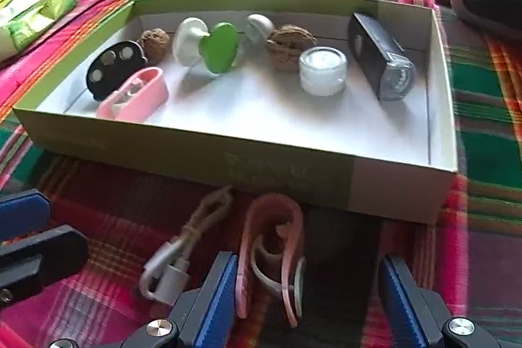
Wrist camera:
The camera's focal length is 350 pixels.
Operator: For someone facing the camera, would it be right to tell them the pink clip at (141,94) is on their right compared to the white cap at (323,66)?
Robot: Yes.
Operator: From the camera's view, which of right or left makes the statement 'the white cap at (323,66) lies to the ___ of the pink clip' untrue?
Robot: Left.
